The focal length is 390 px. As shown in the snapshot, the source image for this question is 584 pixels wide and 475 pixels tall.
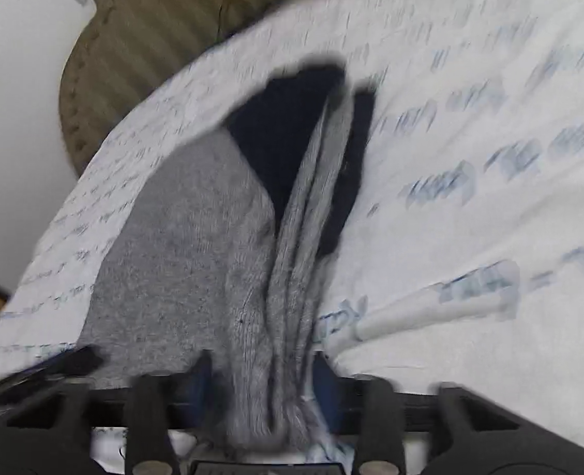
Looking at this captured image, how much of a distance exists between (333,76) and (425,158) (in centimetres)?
8.1

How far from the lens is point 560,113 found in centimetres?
15.7

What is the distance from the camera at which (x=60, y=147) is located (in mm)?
940

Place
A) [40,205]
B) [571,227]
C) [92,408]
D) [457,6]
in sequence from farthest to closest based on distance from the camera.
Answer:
[40,205] → [457,6] → [571,227] → [92,408]

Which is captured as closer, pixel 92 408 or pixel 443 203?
pixel 92 408

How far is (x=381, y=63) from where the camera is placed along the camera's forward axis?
296mm

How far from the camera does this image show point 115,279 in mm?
263

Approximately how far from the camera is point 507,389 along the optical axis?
10.8 cm

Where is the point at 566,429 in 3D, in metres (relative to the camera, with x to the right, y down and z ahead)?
(0.088, 0.057, 0.087)

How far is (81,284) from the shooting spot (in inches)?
14.75

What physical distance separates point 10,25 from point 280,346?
1.195 metres

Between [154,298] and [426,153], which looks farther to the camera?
[154,298]

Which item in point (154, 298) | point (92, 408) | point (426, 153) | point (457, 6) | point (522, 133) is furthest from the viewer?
point (457, 6)

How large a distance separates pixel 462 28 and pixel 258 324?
288mm

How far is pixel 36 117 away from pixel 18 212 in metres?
0.286

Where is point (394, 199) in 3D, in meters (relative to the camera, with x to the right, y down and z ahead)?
(0.052, -0.020, 0.191)

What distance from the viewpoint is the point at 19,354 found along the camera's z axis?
0.381m

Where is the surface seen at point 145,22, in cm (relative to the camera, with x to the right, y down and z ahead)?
(-39.9, -61.5, 90.3)

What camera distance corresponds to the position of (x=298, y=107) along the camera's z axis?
0.752 ft

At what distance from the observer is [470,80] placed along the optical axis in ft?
0.710

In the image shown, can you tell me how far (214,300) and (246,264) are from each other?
41 millimetres

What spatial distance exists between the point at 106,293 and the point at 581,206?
298 mm

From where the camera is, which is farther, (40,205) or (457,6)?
(40,205)
